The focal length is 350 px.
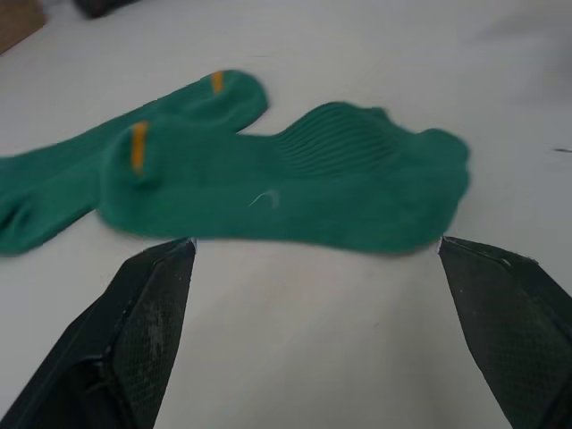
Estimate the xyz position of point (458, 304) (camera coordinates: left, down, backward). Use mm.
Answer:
(-45, 24, -92)

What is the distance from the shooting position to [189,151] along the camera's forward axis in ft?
0.74

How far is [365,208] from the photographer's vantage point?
166 millimetres

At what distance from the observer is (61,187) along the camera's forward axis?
0.744ft

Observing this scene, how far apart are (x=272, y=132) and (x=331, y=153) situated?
61mm

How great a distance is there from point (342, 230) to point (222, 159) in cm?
9.3

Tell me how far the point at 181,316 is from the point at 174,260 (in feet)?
0.05

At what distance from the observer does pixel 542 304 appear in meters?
0.06

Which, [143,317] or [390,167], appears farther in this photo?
[390,167]

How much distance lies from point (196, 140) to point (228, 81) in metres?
0.07

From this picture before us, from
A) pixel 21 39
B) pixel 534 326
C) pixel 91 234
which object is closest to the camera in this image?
pixel 534 326

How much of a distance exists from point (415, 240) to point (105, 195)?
16.5cm

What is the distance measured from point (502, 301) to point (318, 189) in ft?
0.39

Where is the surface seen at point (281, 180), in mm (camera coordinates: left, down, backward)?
(2, -17, -193)

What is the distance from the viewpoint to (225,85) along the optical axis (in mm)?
276

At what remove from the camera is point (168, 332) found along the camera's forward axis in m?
0.08

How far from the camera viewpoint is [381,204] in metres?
0.17

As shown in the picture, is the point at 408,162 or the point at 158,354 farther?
the point at 408,162

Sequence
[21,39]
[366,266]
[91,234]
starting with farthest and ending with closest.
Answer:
1. [21,39]
2. [91,234]
3. [366,266]

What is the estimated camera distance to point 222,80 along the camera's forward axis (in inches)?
10.99

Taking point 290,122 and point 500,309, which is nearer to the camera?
point 500,309

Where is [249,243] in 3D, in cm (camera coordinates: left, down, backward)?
(1.8, 1.5, -17.5)

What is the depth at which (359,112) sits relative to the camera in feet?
0.68
